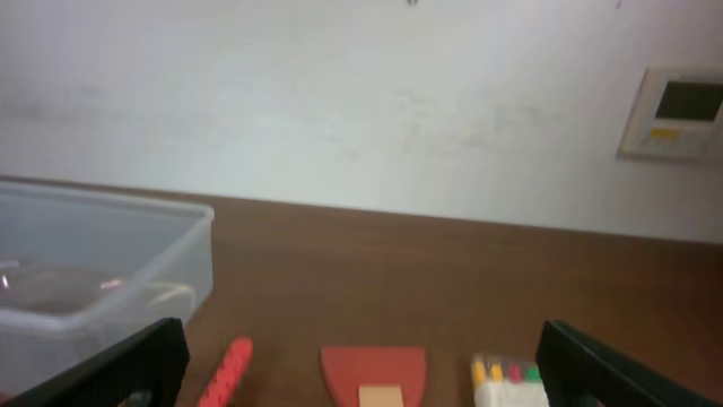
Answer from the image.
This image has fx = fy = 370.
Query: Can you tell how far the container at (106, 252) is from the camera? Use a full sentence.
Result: Measured from the camera, the container at (106, 252) is 41.2 centimeters away.
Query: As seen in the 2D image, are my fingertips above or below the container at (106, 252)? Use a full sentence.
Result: The fingertips appear below the container at (106, 252) in the 2D image.
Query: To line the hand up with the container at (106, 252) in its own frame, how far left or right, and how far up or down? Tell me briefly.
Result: Move the gripper 28.7 centimeters left and 15.2 centimeters down.
